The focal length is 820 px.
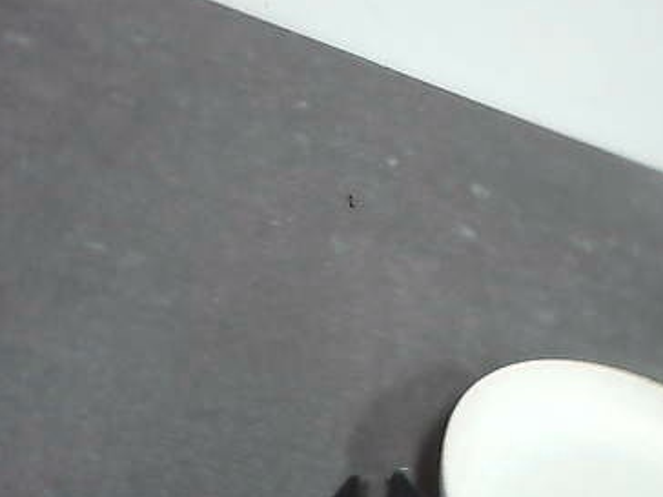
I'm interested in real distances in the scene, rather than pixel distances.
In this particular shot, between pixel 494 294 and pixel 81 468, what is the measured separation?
0.259 metres

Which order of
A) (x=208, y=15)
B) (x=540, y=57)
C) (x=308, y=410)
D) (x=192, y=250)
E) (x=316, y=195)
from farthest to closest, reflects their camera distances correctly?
(x=540, y=57) > (x=208, y=15) > (x=316, y=195) > (x=192, y=250) > (x=308, y=410)

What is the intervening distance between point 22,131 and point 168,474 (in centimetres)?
22.3

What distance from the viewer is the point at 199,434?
0.947 ft

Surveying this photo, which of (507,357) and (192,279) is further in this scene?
(507,357)

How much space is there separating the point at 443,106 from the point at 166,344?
43.5 centimetres

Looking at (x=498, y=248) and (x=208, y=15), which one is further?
(x=208, y=15)

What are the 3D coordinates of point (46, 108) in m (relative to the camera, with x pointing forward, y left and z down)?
(0.449, 0.148, -0.073)

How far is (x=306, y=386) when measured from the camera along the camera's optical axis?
1.082 feet

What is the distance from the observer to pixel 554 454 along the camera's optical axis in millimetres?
338

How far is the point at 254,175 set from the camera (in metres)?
0.469

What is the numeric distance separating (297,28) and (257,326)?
16.56 inches

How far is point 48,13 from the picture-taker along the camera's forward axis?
1.837ft

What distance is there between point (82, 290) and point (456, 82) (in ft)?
1.564

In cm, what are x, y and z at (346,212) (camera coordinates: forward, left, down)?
(47.2, -0.9, -2.1)

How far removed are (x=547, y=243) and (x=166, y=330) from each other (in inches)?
11.52

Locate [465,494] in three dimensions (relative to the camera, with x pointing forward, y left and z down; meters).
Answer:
(0.291, -0.048, 0.089)

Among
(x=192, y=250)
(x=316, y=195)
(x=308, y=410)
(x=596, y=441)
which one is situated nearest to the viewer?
(x=308, y=410)

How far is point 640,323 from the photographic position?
0.484 m

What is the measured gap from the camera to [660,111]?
73.9cm

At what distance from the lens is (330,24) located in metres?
0.709

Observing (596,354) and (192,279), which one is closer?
(192,279)

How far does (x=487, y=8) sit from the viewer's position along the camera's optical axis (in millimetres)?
697
